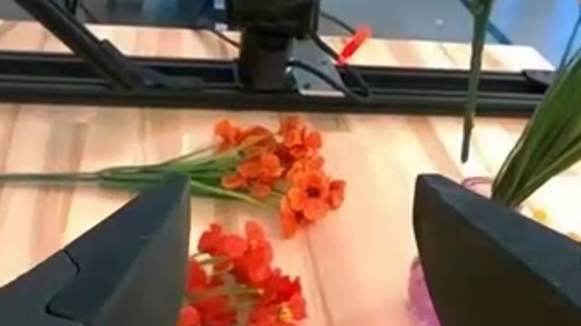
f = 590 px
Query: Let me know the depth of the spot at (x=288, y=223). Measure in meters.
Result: Approx. 0.466 meters
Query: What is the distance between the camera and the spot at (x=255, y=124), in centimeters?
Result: Approx. 58.9 centimeters
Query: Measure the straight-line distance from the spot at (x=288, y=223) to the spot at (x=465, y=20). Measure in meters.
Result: Approx. 2.843 meters
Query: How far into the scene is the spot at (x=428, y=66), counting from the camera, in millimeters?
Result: Approx. 749 millimeters
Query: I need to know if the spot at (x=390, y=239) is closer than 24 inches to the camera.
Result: Yes
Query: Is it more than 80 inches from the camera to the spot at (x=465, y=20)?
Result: Yes
